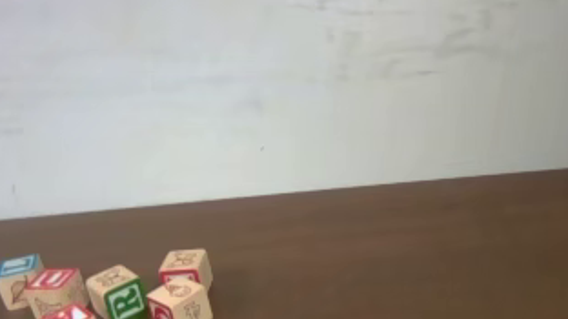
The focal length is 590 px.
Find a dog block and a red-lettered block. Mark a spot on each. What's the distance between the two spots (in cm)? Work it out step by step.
Dog block: at (15, 270), depth ≈ 46.3 cm
Red-lettered block: at (55, 290), depth ≈ 43.5 cm
Gap in the image plane ≈ 4.9 cm
Depth gap = 46.3 - 43.5 = 2.8 cm
Distance = sqrt(gap in the image plane^2 + depth gap^2) = sqrt(4.9^2 + 2.8^2) = 5.6 cm
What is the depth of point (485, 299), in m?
0.436
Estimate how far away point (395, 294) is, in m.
0.452
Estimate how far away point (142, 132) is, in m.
0.597
